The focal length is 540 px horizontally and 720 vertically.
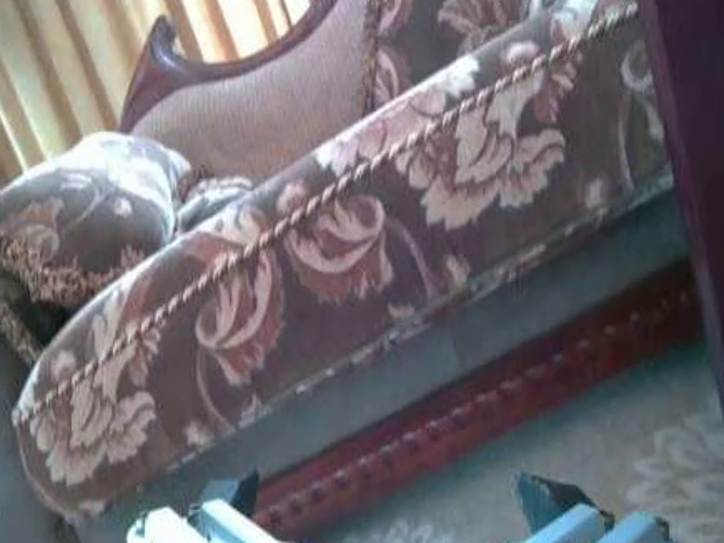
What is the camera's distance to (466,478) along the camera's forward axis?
90.8cm

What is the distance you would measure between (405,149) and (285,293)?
21.1 centimetres

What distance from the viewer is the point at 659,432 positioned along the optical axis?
79.0 centimetres

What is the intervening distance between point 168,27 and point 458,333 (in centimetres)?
131.4

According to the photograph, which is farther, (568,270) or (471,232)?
(568,270)

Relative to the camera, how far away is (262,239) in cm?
72.5

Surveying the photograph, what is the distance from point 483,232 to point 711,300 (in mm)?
300

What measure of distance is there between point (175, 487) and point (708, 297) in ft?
2.44

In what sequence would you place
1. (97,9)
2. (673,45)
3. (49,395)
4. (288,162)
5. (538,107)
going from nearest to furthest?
(673,45), (538,107), (49,395), (288,162), (97,9)

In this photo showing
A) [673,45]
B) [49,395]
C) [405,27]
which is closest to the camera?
[673,45]

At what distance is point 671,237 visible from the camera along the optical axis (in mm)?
784

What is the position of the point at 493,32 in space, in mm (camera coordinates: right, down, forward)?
(290, -394, 1217)

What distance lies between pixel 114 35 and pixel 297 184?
6.297 ft

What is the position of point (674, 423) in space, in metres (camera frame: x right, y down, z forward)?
(0.459, 0.168, 0.788)

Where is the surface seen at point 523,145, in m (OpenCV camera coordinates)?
(0.201, -0.117, 0.684)

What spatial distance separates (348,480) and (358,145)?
386mm

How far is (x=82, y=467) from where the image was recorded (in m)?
0.76

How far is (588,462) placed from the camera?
0.81 meters

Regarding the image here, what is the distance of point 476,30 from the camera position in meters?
1.22

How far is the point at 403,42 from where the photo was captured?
49.44 inches

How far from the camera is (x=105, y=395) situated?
74.8 cm

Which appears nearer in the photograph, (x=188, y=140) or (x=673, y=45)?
(x=673, y=45)

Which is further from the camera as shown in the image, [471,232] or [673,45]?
[471,232]
